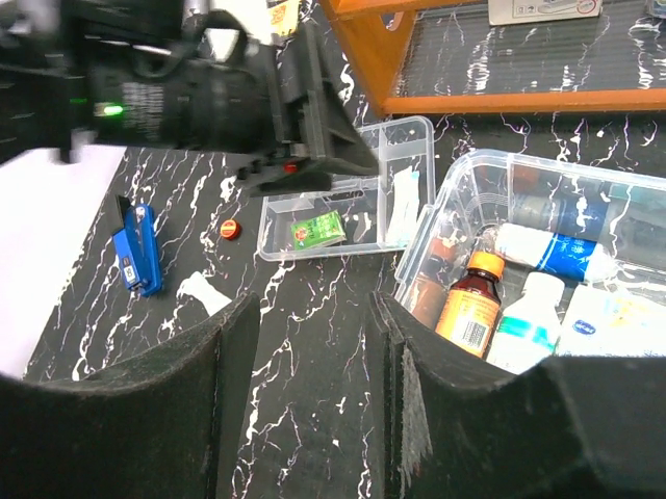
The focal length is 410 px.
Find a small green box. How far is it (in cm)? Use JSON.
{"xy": [323, 231], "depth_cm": 44.8}
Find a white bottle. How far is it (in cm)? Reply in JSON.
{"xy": [528, 332], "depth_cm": 31.4}
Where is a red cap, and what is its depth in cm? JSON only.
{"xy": [230, 229], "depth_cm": 52.5}
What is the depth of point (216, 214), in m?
0.555
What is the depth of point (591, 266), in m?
0.326
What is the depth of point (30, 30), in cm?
18.2
